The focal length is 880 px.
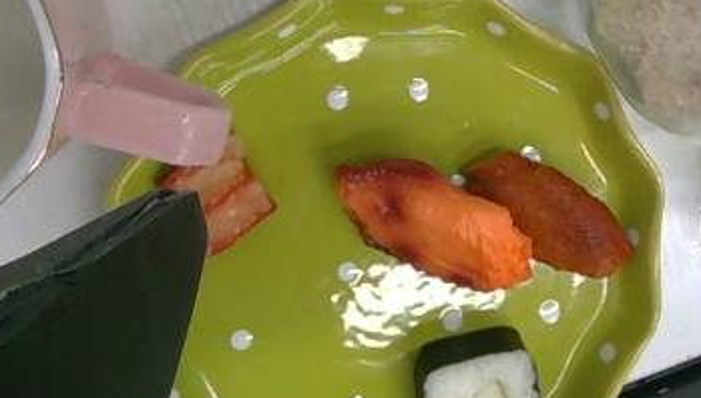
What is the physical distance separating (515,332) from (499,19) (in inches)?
4.49

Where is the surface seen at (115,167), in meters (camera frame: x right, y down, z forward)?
(-0.079, -0.011, 0.310)

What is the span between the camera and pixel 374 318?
323 mm

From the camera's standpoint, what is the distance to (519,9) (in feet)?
1.012

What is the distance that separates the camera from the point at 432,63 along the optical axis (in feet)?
0.998

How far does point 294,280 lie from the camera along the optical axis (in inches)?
12.53

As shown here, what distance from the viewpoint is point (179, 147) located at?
0.216m

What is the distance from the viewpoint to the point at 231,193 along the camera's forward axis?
11.76 inches

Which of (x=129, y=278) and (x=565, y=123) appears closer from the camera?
(x=129, y=278)

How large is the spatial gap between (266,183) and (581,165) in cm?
11.4

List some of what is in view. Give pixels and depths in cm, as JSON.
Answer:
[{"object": "green dotted plate", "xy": [398, 47], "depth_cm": 30.2}]

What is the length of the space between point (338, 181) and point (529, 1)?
0.095 meters

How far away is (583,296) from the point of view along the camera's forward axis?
32.7 cm

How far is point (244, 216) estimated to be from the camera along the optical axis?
0.300m

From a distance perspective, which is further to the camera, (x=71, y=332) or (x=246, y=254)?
(x=246, y=254)

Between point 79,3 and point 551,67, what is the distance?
0.519ft

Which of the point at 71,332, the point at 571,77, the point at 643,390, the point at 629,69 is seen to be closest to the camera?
the point at 71,332

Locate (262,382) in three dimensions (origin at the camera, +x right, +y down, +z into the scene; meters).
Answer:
(-0.030, 0.064, 0.325)
